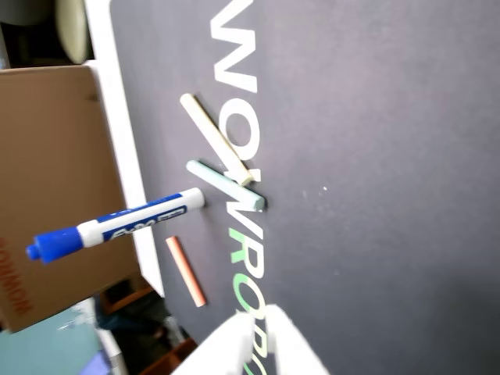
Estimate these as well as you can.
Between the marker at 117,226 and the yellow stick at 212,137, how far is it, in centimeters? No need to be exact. Roughly 9 centimeters.
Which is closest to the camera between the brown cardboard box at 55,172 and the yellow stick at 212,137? The yellow stick.
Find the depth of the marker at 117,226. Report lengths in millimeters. Roughly 189 millimeters.
